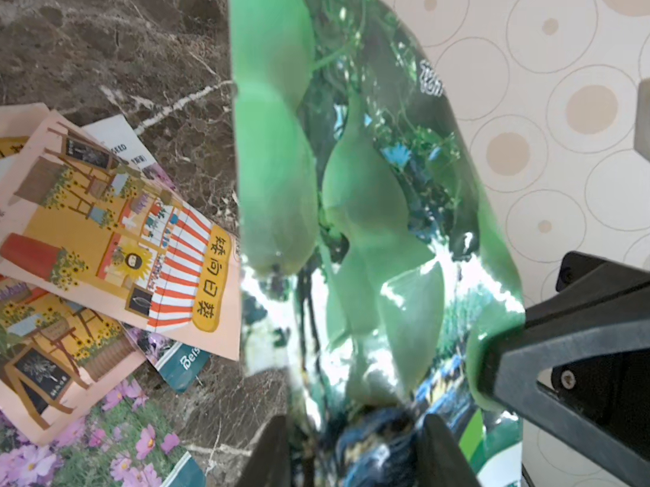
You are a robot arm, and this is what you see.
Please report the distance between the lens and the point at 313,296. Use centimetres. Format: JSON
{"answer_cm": 8.1}
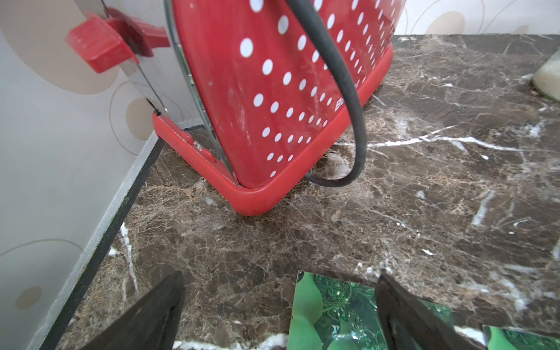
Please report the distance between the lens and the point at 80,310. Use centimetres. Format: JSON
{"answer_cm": 16.8}
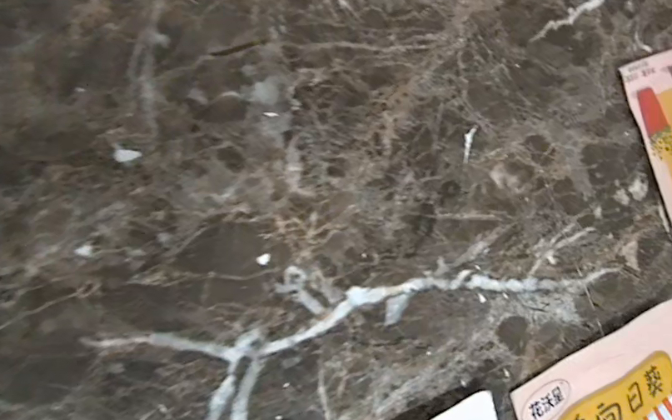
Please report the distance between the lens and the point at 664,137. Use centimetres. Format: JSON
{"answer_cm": 28.8}
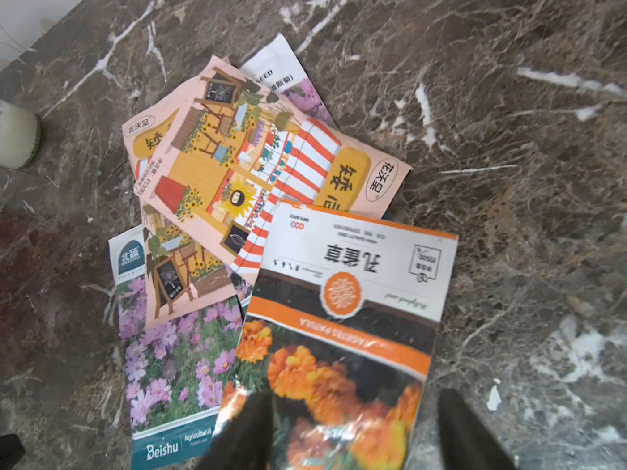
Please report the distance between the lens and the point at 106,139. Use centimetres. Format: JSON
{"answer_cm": 31.7}
